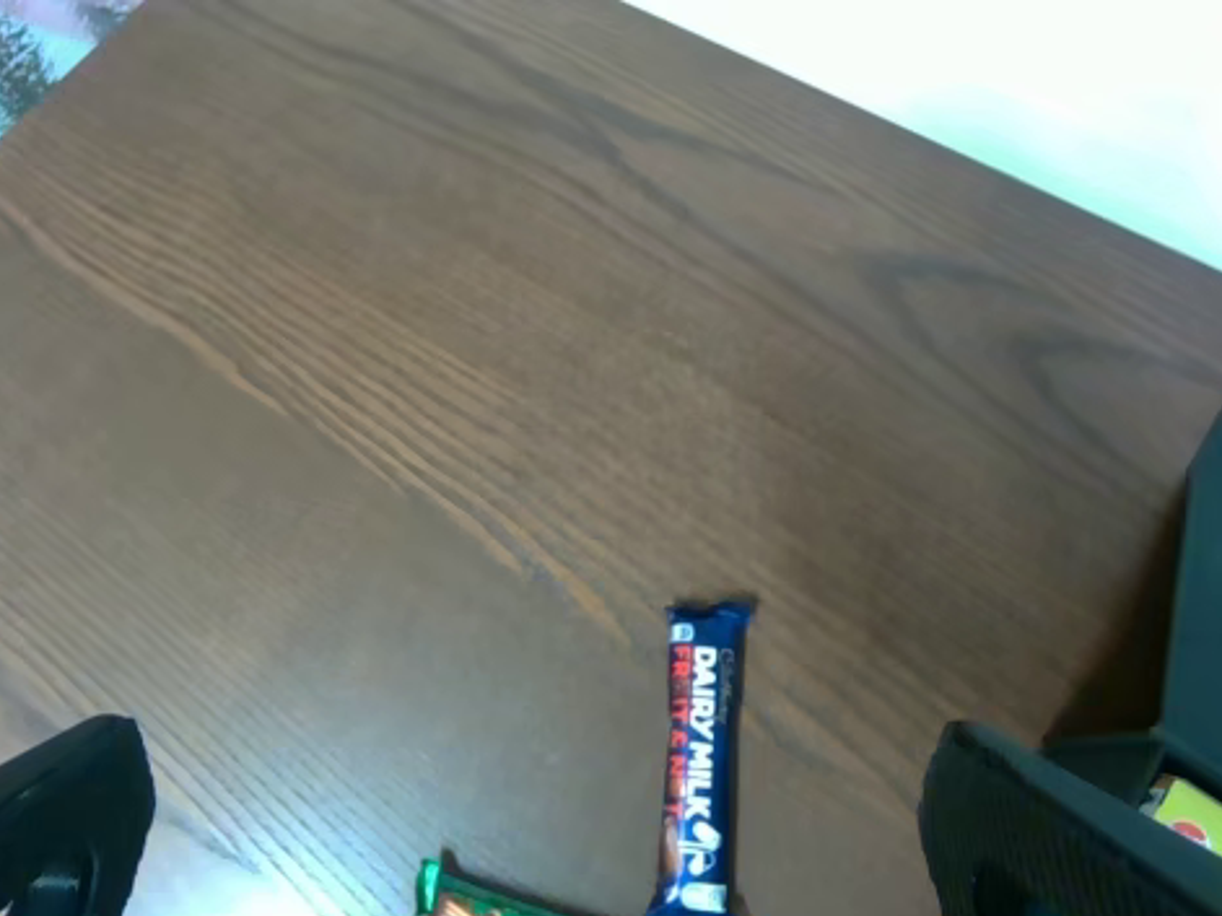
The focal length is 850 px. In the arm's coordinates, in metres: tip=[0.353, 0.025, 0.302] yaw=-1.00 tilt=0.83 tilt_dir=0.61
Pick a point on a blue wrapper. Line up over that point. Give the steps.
Blue wrapper: pixel (704, 696)
Spot straight below the gripper: (548, 786)
Error right in the picture ≈ 0.069 m
Error up in the picture ≈ 0.038 m
Picture right, in the arm's axes = (cos(yaw), sin(yaw)) = (cos(-1.00), sin(-1.00)) = (0.540, -0.841)
Picture up, in the arm's axes = (-sin(yaw), cos(yaw)) = (0.841, 0.540)
Move = error right * picture right + error up * picture up = 0.069 * (0.540, -0.841) + 0.038 * (0.841, 0.540) = (0.069, -0.038) m
New position = tip + move = (0.353, 0.025) + (0.069, -0.038) = (0.422, -0.013) m
Length of the move = sqrt(0.069^2 + (-0.038)^2) = 0.079 m
Lined up to begin with (within 0.02 m)? 0.079 >= 0.02, so no
